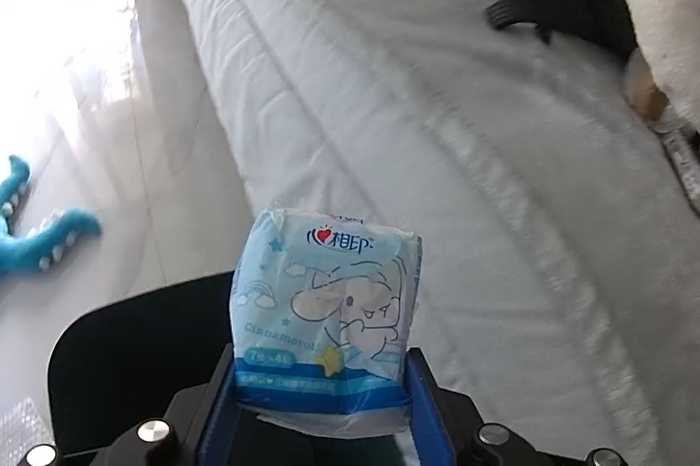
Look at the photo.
[request] After rotating the image 360 degrees, does the blue plush toy appear to the left of the light blue tissue pack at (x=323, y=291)?
[reply] yes
[request] If the arm adds an item to the left end of the row formed by the light blue tissue pack and the blue plush toy, which one does it go next to, the blue plush toy or the light blue tissue pack?
[reply] the blue plush toy
[request] For the blue plush toy and the light blue tissue pack to be equally far from the camera by moving only the light blue tissue pack, should the light blue tissue pack go away from the camera or toward the camera?
[reply] away from the camera
[request] If someone denied that the blue plush toy is farther from the camera than the light blue tissue pack, would they be right or wrong?
[reply] wrong
